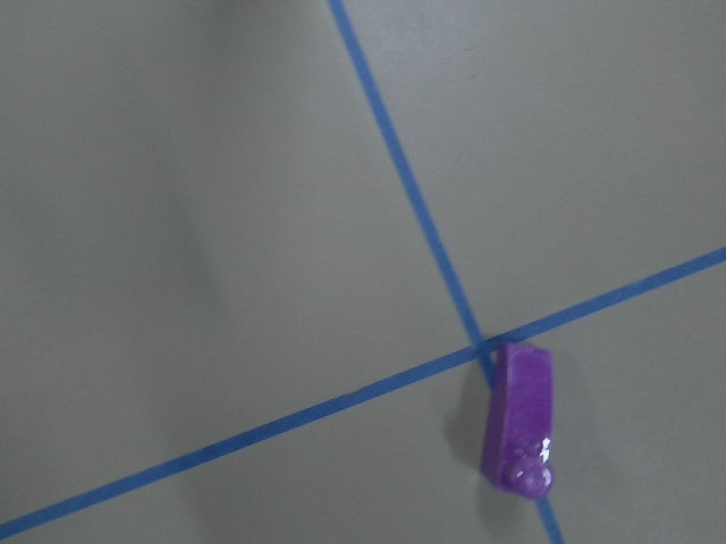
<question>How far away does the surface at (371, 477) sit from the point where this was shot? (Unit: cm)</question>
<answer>The surface at (371, 477) sits about 37 cm away.</answer>
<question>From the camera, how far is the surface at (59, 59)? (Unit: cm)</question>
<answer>That's 38 cm.</answer>
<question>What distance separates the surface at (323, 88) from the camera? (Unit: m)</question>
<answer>0.38 m, roughly.</answer>
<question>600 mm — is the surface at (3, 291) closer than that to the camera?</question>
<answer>Yes</answer>
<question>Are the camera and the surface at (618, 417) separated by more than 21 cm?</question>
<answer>Yes</answer>
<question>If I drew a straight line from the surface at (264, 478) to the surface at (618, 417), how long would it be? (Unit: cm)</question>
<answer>Looks like 25 cm.</answer>
